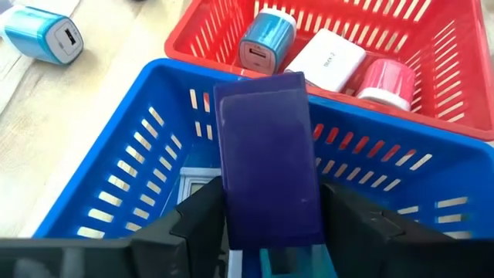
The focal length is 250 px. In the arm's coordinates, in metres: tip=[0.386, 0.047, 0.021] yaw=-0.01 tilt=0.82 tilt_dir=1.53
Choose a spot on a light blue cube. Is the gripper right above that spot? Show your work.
Light blue cube: at (46, 35)
Spot straight below the gripper: (272, 184)
Error right in the picture ≈ -0.141 m
Error up in the picture ≈ 0.103 m
Picture right, in the arm's axes = (cos(yaw), sin(yaw)) = (cos(-0.01), sin(-0.01)) = (1.000, -0.010)
Picture up, in the arm's axes = (-sin(yaw), cos(yaw)) = (0.010, 1.000)
Move = error right · picture right + error up · picture up = -0.141 · (1.000, -0.010) + 0.103 · (0.010, 1.000) = (-0.140, 0.104) m
Goal = tip + move = (0.386, 0.047) + (-0.140, 0.104) = (0.246, 0.151) m
Length of the move = √((-0.140)² + 0.104²) = 0.174 m
Lined up (within 0.02 m)? 0.174 ≥ 0.02, so no
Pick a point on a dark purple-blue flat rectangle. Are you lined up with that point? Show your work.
Dark purple-blue flat rectangle: at (268, 147)
Spot straight below the gripper: (272, 184)
Error right in the picture ≈ -0.004 m
Error up in the picture ≈ 0.006 m
Picture right, in the arm's axes = (cos(yaw), sin(yaw)) = (cos(-0.01), sin(-0.01)) = (1.000, -0.010)
Picture up, in the arm's axes = (-sin(yaw), cos(yaw)) = (0.010, 1.000)
Move = error right · picture right + error up · picture up = -0.004 · (1.000, -0.010) + 0.006 · (0.010, 1.000) = (-0.004, 0.006) m
Goal = tip + move = (0.386, 0.047) + (-0.004, 0.006) = (0.382, 0.053) m
Length of the move = √((-0.004)² + 0.006²) = 0.007 m
Lined up (within 0.02 m)? 0.007 < 0.02, so yes
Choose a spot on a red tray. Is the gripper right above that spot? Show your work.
Red tray: at (432, 69)
Spot straight below the gripper: (272, 184)
Error right in the picture ≈ 0.102 m
Error up in the picture ≈ 0.075 m
Picture right, in the arm's axes = (cos(yaw), sin(yaw)) = (cos(-0.01), sin(-0.01)) = (1.000, -0.010)
Picture up, in the arm's axes = (-sin(yaw), cos(yaw)) = (0.010, 1.000)
Move = error right · picture right + error up · picture up = 0.102 · (1.000, -0.010) + 0.075 · (0.010, 1.000) = (0.103, 0.074) m
Goal = tip + move = (0.386, 0.047) + (0.103, 0.074) = (0.489, 0.121) m
Length of the move = √(0.103² + 0.074²) = 0.127 m
Lined up (within 0.02 m)? 0.127 ≥ 0.02, so no
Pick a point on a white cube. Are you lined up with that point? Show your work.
White cube: at (332, 62)
Spot straight below the gripper: (272, 184)
Error right in the picture ≈ 0.042 m
Error up in the picture ≈ 0.081 m
Picture right, in the arm's axes = (cos(yaw), sin(yaw)) = (cos(-0.01), sin(-0.01)) = (1.000, -0.010)
Picture up, in the arm's axes = (-sin(yaw), cos(yaw)) = (0.010, 1.000)
Move = error right · picture right + error up · picture up = 0.042 · (1.000, -0.010) + 0.081 · (0.010, 1.000) = (0.043, 0.081) m
Goal = tip + move = (0.386, 0.047) + (0.043, 0.081) = (0.429, 0.128) m
Length of the move = √(0.043² + 0.081²) = 0.092 m
Lined up (within 0.02 m)? 0.092 ≥ 0.02, so no
